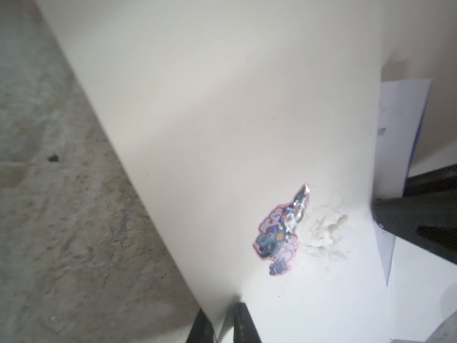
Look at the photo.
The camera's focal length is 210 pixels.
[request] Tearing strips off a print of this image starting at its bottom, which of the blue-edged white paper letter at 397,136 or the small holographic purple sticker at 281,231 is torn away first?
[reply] the small holographic purple sticker
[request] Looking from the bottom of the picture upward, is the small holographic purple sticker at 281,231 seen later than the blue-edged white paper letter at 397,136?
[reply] no
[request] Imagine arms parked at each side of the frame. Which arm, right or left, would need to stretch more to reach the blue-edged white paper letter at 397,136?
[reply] left
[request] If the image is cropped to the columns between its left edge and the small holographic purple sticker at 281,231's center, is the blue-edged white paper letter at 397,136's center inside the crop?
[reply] no
